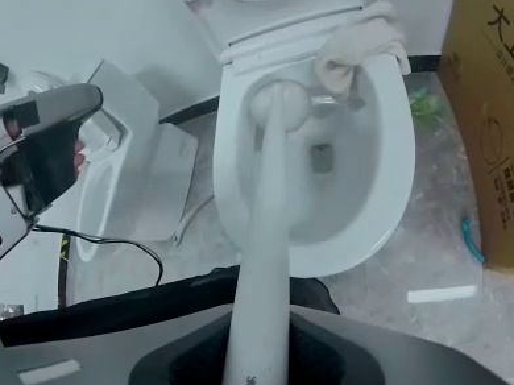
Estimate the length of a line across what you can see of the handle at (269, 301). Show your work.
Physical span ≈ 2.6 cm
Opposite edges: (235, 297), (289, 304)
Span in the image = √((289 − 235)² + (304 − 297)²) = 54 px
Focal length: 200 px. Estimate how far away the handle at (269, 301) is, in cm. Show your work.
Distance from the camera = focal length × physical span ÷ span in the image = 200 × 2.6 ÷ 54 = 9.6 cm
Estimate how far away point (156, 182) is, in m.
0.82
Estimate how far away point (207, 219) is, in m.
0.90
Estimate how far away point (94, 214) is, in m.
0.75
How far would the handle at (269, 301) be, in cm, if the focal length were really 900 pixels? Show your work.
Distance from the camera = focal length × physical span ÷ span in the image = 900 × 2.6 ÷ 54 = 43.3 cm
